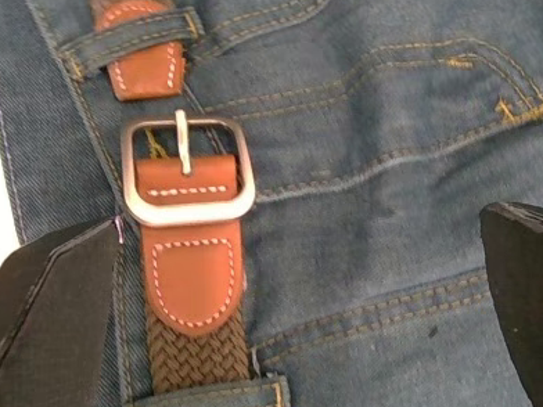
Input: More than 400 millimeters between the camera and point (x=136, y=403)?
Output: no
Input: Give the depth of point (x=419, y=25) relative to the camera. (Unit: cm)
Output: Close to 20.3 centimeters.
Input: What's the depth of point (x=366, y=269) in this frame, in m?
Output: Estimated at 0.186 meters.
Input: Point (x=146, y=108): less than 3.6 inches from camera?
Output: no
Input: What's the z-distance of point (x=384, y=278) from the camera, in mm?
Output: The depth is 186 millimeters.
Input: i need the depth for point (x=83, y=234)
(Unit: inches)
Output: The depth is 3.4 inches.
